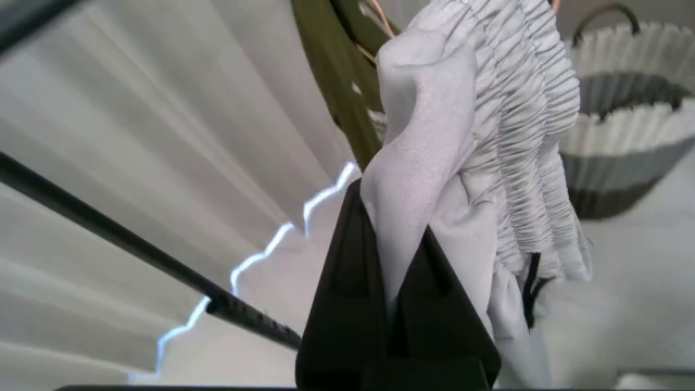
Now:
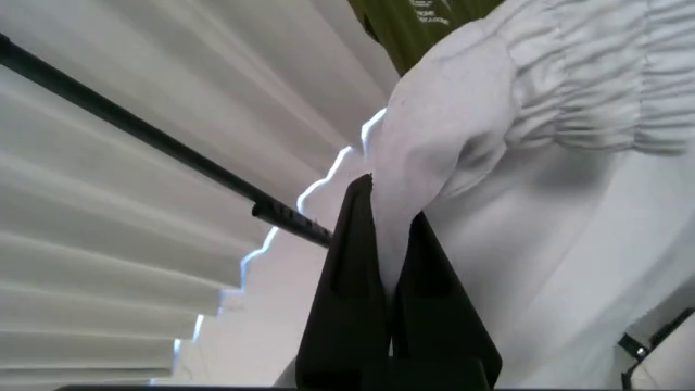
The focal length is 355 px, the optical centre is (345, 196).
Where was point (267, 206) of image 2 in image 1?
[222, 303]
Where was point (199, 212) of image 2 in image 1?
[121, 286]
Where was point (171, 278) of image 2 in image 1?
[71, 363]
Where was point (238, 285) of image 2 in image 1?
[153, 369]
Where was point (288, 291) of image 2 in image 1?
[212, 377]
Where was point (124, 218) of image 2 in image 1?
[25, 292]
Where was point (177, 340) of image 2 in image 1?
out of view
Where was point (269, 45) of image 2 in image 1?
[225, 124]
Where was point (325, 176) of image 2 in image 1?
[263, 251]
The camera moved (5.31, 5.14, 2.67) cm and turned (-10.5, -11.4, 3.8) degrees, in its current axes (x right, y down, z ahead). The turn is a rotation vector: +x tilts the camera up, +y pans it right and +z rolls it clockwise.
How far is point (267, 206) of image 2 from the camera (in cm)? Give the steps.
Same point in image 1: (222, 303)
Lens distortion: small
Without the rotation = (222, 303) rotated by (10.5, 11.4, -3.8) degrees = (305, 237)
Disparity in x = 305 − 267 = 38 px
Pixels from centre = 305 − 345 = -40 px
Depth = (focal length × move right − pixels from centre × move ahead) ÷ disparity = (355 × 5.31 − (-40) × 2.67) ÷ 38 = (1885.05 − (-106.8)) ÷ 38 = 1991.85 ÷ 38 = 52.4 cm
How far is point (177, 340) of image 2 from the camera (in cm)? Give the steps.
Same point in image 1: out of view, so can't triangulate
Depth ≈ 157.5 cm
